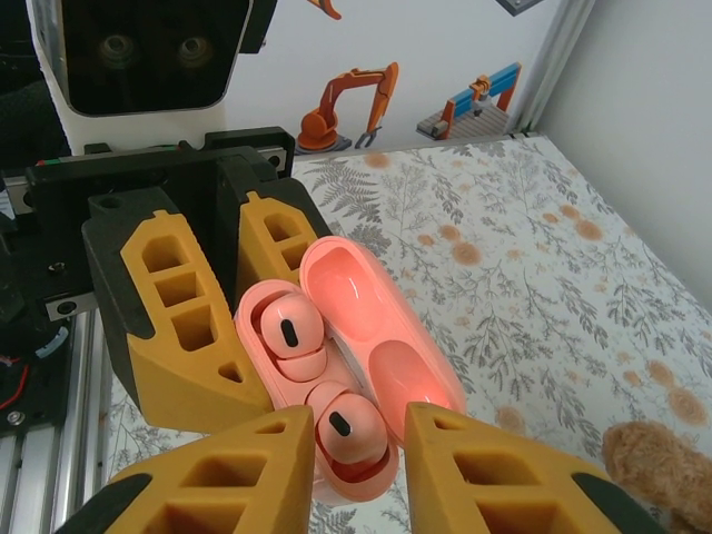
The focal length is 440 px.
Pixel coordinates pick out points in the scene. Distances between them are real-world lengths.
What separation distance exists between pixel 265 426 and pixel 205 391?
0.104ft

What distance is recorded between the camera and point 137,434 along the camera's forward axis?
39.9 centimetres

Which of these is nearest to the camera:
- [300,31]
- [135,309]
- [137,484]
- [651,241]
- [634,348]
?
[137,484]

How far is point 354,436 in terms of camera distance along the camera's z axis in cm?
10.0

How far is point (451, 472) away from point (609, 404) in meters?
0.488

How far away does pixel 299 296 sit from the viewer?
0.111 metres

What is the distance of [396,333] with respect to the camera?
106 millimetres

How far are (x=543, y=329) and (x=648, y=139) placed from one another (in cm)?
36.6

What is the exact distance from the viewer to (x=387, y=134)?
78.6 centimetres

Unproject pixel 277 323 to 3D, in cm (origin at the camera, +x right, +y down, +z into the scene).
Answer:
(-1.9, 1.4, 10.5)

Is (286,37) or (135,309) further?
(286,37)

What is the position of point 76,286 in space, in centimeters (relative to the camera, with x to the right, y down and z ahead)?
(-9.6, 0.7, 14.9)

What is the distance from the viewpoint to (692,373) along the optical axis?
1.634 feet

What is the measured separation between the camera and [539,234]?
621 millimetres

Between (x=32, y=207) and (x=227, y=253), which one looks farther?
(x=227, y=253)

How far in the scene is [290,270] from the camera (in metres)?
0.131

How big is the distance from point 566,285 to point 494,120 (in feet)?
1.326

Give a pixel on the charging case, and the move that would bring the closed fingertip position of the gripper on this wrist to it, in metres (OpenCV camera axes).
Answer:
(378,334), offset (0.005, -0.017, 0.015)
